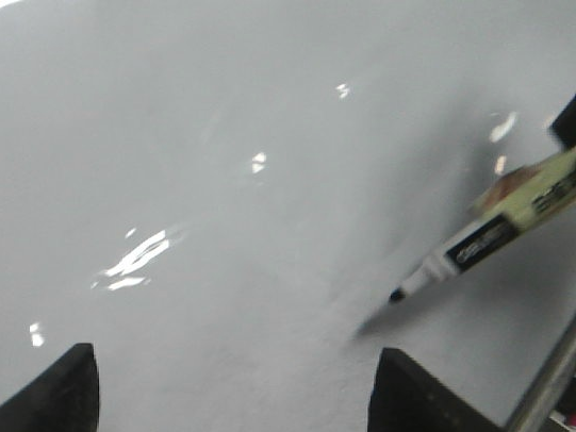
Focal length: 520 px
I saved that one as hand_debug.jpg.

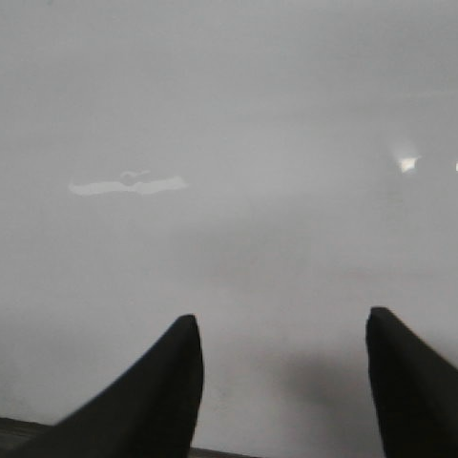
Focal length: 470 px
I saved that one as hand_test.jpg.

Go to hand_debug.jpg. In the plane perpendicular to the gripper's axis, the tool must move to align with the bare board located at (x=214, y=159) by 0.7 cm to the left and 2.2 cm up.
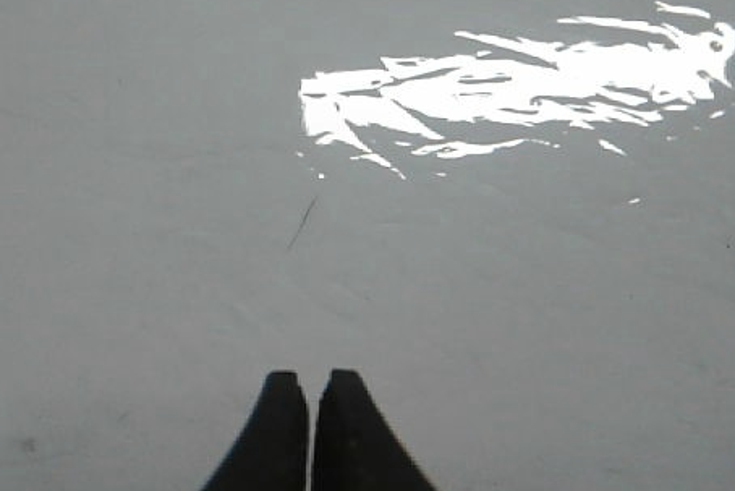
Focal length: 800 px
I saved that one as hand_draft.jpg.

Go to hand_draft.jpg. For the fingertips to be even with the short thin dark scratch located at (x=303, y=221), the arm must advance 10.4 cm.
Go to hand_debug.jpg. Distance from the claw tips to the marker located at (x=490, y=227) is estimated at 14.4 cm.
